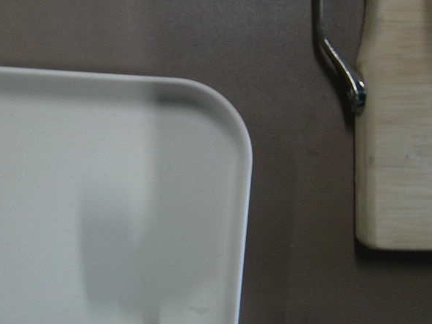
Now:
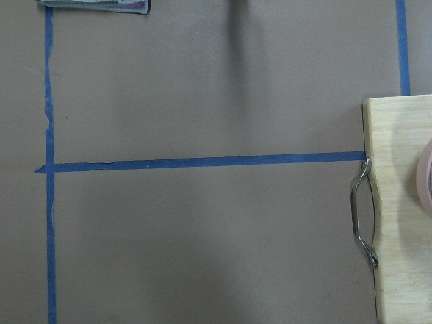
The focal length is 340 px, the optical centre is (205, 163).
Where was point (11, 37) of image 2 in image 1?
out of view
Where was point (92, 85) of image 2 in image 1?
out of view
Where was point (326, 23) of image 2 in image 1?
out of view
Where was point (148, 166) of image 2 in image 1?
out of view
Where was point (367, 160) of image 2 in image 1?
out of view
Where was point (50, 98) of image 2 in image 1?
out of view
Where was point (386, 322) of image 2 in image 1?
[377, 243]
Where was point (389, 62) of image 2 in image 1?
out of view
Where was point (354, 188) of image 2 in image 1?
out of view
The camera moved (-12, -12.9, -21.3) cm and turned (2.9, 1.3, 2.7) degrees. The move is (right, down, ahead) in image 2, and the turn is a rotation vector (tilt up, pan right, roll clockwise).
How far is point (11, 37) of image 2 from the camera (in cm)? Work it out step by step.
Match in image 1: out of view, so can't triangulate
Estimated depth ≈ 39.9 cm
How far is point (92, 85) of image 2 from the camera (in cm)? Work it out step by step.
Match in image 1: out of view, so can't triangulate
Estimated depth ≈ 39.2 cm
